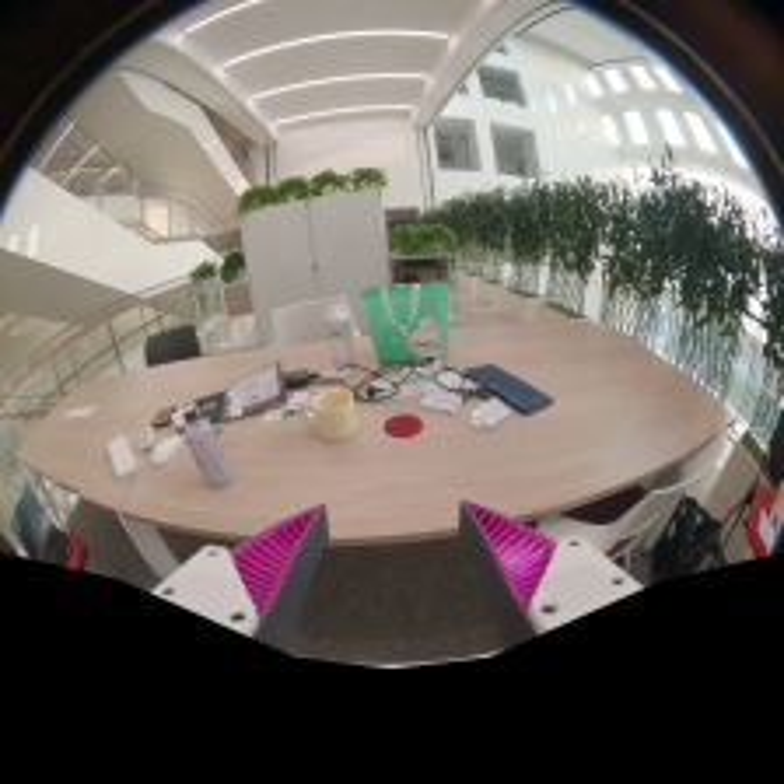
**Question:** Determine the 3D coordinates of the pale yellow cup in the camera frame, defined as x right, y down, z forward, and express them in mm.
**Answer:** (-126, 52, 637)

